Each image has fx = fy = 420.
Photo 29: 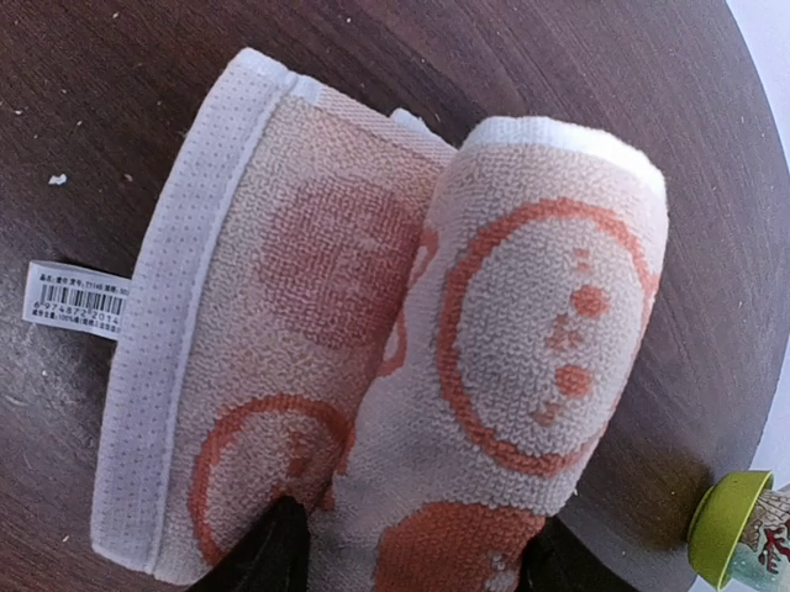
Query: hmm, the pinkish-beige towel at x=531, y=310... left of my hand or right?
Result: In this image, the pinkish-beige towel at x=531, y=310 sits on the gripper's right.
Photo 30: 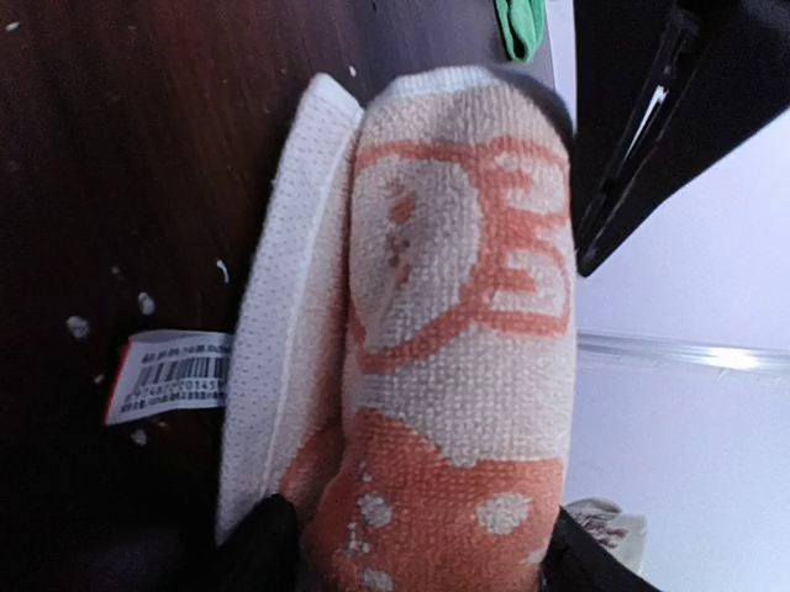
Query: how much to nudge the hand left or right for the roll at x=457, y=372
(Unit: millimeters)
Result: The lateral move that lines the hand up with the roll at x=457, y=372 is 8 millimeters right.
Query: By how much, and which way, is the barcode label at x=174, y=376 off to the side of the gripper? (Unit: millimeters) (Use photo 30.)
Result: For the fingers to line up with the barcode label at x=174, y=376, the hand should shift 42 millimeters left.
